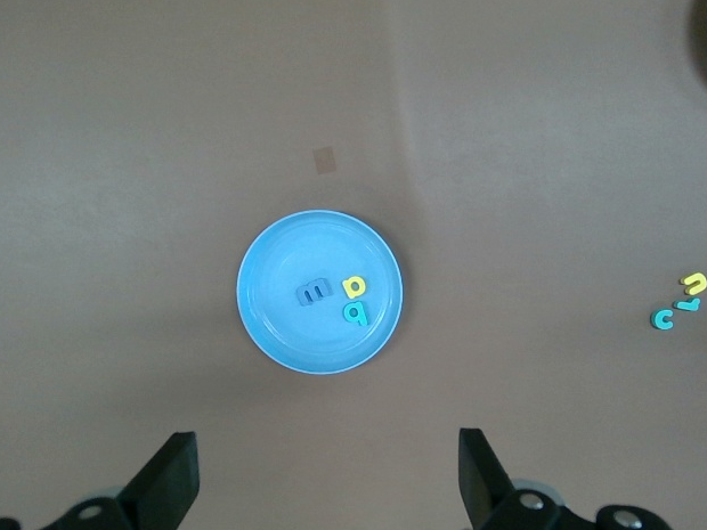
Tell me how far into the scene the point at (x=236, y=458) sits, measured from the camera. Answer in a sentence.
Along the camera's viewing axis, the point at (x=236, y=458) is 57.8cm out.
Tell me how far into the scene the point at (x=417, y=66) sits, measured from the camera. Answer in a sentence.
Along the camera's viewing axis, the point at (x=417, y=66) is 51.9cm out.
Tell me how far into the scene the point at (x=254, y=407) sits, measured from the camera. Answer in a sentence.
Along the camera's viewing axis, the point at (x=254, y=407) is 57.0cm out.
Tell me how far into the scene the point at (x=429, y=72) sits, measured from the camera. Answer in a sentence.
Along the camera's viewing axis, the point at (x=429, y=72) is 51.9cm out.
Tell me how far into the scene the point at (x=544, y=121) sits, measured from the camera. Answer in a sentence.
Along the camera's viewing axis, the point at (x=544, y=121) is 51.9cm out.
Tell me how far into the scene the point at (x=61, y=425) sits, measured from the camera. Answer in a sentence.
Along the camera's viewing axis, the point at (x=61, y=425) is 58.3cm out.
